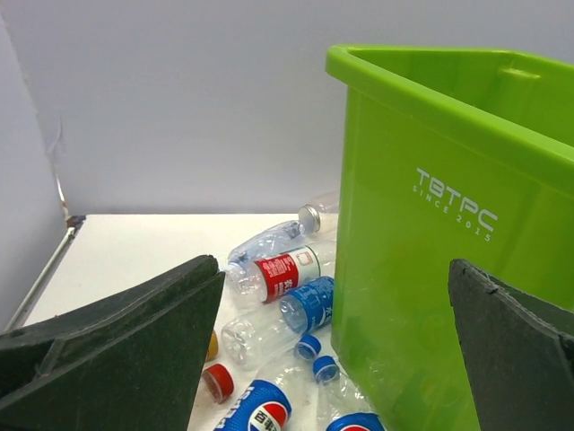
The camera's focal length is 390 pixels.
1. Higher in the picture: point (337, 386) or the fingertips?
The fingertips.
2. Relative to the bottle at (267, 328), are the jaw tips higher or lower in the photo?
Higher.
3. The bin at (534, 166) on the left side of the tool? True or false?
False.
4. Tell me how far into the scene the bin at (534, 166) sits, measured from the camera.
Approximately 198 mm.
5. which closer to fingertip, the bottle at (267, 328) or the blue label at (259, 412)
The blue label.
